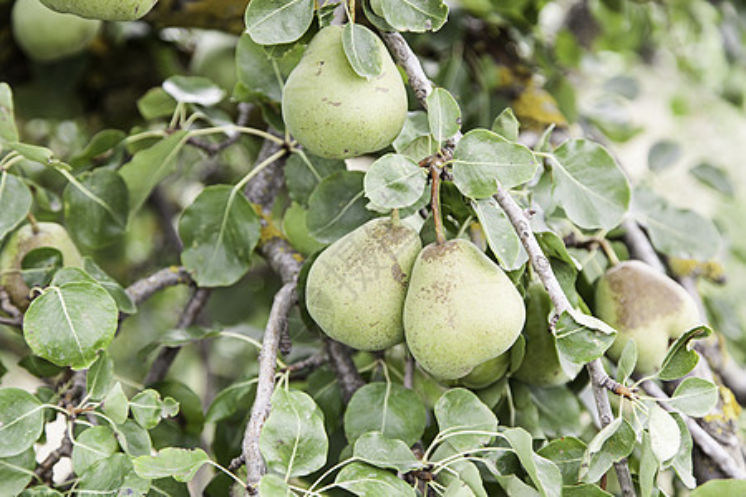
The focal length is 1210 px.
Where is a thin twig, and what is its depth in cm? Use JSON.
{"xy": [266, 383], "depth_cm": 62.9}
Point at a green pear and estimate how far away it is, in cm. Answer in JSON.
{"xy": [460, 310], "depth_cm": 60.7}
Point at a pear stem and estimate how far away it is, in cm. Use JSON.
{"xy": [436, 202], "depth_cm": 61.6}
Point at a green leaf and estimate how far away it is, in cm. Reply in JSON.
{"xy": [219, 236], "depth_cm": 78.9}
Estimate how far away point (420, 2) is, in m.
0.629
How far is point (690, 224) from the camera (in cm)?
84.0
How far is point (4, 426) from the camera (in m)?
0.639
